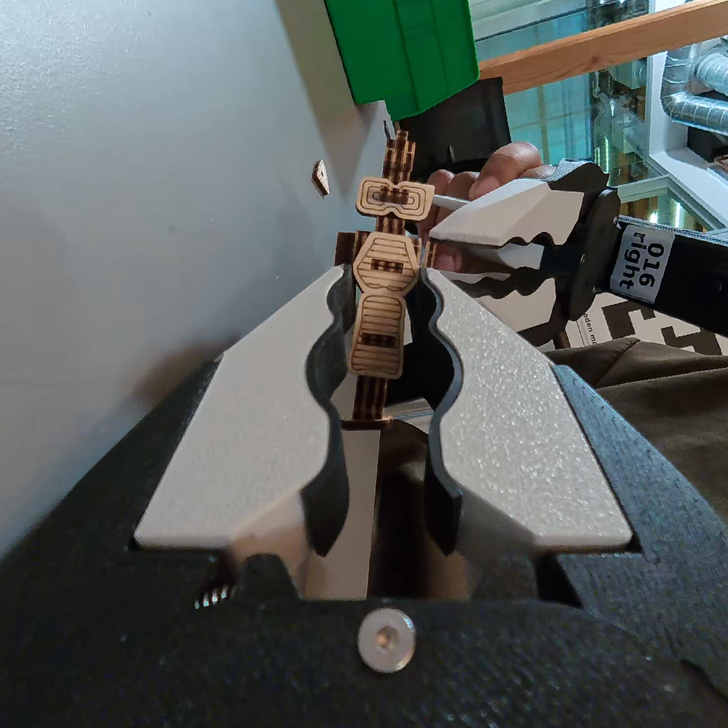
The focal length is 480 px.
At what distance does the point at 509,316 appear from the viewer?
0.653ft

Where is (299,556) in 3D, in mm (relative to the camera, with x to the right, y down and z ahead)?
(-9, 28, 77)

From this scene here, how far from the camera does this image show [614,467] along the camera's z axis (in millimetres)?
73

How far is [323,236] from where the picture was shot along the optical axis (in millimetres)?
245

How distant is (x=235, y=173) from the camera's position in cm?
16.2

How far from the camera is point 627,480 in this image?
72mm

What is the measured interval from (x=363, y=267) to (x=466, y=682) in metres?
0.10

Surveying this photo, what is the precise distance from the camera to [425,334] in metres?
0.12

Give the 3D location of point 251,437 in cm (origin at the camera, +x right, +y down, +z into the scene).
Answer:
(-1.8, 1.1, 8.1)

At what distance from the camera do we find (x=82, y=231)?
0.320ft

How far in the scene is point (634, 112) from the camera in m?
4.22

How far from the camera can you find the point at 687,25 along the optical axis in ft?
7.07

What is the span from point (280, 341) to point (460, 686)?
68 mm

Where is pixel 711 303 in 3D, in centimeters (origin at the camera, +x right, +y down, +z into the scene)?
(17.3, -3.2, 22.3)
